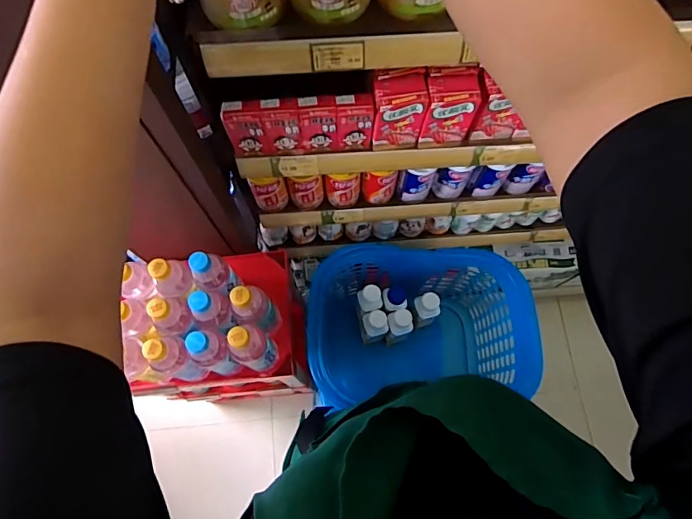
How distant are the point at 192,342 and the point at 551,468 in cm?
52.8

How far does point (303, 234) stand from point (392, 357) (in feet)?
1.150

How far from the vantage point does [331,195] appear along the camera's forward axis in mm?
843

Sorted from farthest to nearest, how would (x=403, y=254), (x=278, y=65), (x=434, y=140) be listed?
(x=403, y=254) > (x=434, y=140) > (x=278, y=65)

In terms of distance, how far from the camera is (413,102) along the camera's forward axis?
593mm

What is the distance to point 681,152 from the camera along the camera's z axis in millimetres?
206

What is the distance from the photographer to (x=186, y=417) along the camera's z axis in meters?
1.295

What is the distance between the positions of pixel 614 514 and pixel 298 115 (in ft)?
1.742

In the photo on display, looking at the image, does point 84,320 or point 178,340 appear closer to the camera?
point 84,320

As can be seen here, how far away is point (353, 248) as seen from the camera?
0.915m

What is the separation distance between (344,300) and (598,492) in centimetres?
82.9

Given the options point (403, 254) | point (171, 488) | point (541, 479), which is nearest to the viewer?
point (541, 479)

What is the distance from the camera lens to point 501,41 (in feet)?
0.851

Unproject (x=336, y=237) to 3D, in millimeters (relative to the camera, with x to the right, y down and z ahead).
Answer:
(-20, -50, 1045)

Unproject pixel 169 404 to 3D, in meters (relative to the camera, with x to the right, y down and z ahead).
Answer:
(-0.487, 0.400, 1.271)

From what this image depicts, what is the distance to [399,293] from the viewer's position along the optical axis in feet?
3.259

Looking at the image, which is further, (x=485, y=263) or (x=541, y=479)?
(x=485, y=263)

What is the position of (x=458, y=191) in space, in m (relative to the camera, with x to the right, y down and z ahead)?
(0.209, -0.127, 0.859)

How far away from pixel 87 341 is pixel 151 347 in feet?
1.393

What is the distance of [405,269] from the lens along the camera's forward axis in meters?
0.974

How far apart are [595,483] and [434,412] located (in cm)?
9.0

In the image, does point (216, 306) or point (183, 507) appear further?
point (183, 507)

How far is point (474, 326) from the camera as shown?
1.059m
